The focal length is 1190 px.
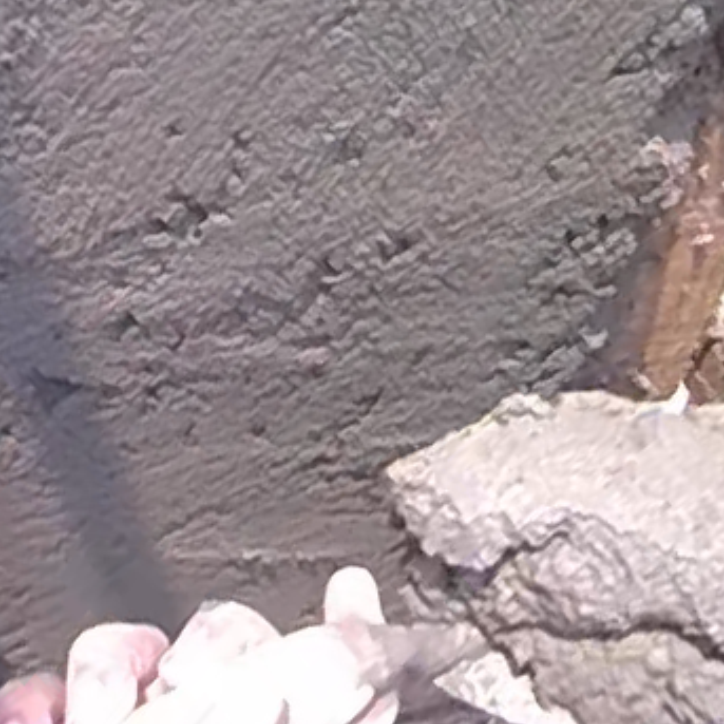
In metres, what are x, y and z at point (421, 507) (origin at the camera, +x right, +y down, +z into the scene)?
(0.017, 0.041, 0.337)

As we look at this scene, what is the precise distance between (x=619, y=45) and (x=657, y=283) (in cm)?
21.8

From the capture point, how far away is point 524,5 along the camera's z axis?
481mm

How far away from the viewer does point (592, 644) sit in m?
0.346

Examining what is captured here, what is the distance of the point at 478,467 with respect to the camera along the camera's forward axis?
1.115 feet

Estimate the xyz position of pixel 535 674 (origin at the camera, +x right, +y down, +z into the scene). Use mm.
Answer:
(51, 92, 351)

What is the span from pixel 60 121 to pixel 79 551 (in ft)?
1.114

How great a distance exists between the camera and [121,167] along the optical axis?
0.515 meters

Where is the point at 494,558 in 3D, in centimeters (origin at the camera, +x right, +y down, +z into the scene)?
(3.7, 5.5, 33.5)

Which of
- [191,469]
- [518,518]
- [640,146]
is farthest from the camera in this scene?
[191,469]

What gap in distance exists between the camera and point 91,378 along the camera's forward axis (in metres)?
0.618

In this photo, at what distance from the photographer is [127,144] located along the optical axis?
506 millimetres

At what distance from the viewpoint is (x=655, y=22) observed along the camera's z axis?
0.496 m

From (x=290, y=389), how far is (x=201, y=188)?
0.507 ft

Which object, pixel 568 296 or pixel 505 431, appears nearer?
pixel 505 431

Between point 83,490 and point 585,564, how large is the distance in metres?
0.433

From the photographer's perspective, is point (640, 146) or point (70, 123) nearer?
point (70, 123)

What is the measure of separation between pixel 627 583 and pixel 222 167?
0.907 feet

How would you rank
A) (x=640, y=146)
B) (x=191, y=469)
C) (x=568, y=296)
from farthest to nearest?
(x=191, y=469) → (x=568, y=296) → (x=640, y=146)

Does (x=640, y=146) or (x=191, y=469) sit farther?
(x=191, y=469)

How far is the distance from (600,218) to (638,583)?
0.282 metres

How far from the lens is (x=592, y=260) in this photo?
60.0 centimetres

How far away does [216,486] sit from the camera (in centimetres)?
71.4
